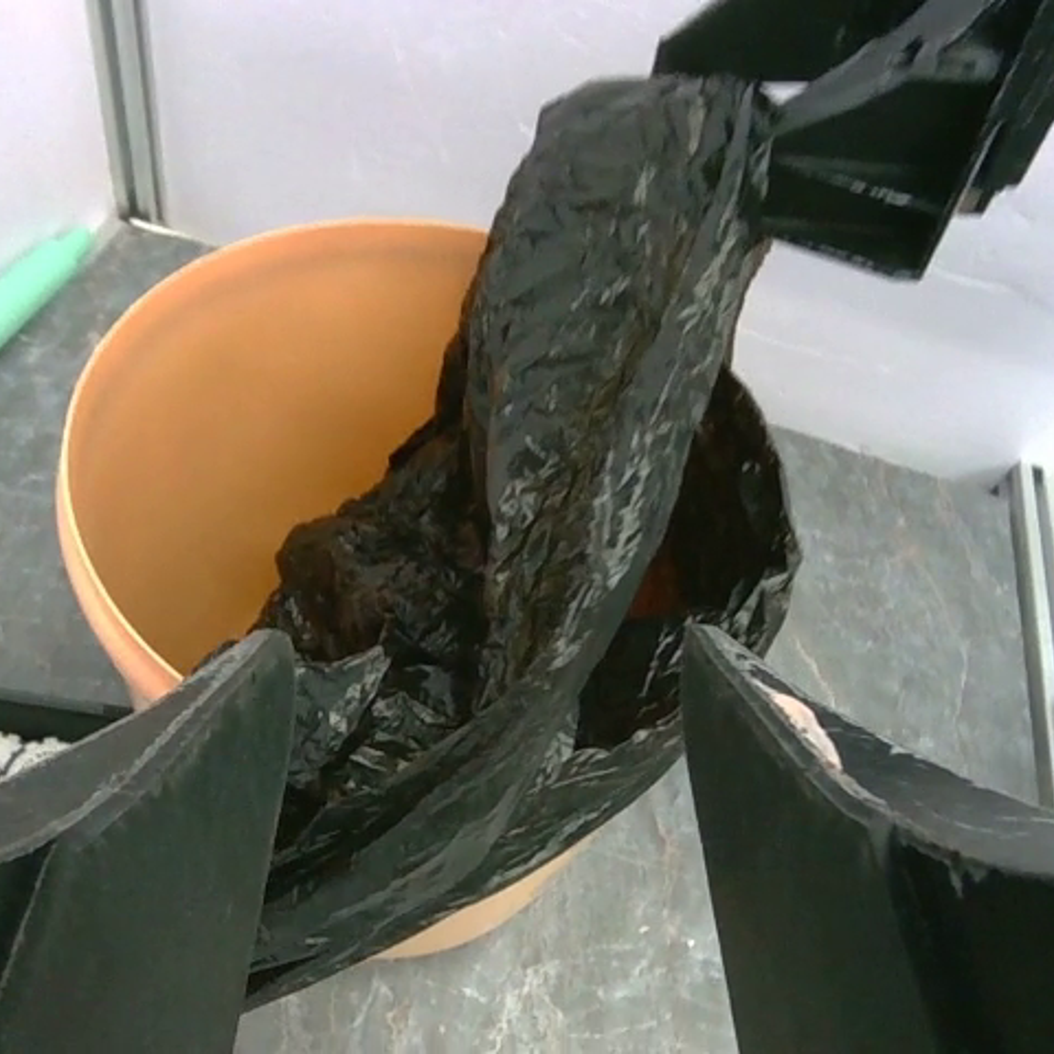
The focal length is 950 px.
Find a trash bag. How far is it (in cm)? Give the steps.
Pixel: (490, 593)
Endpoints: (289, 992), (761, 199)
Apparent size = √((761 − 289)² + (992 − 199)²) = 923 px
Actual size ≈ 22.0 cm
Distance from the camera = focal length × actual size ÷ apparent size = 950 × 22.0 ÷ 923 = 22.6 cm
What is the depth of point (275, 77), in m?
0.669
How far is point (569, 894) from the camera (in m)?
0.470
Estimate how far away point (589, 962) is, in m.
0.453
